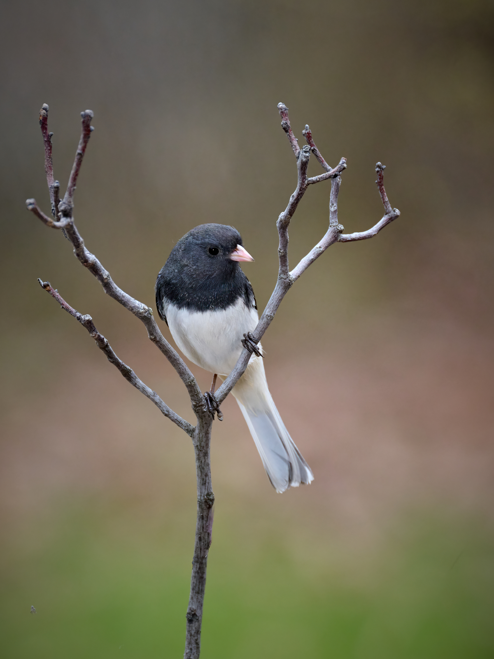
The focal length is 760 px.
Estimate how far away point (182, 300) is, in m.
0.363
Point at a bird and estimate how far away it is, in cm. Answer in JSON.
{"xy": [218, 334], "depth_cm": 36.8}
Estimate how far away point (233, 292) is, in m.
0.363
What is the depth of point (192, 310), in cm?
36.1
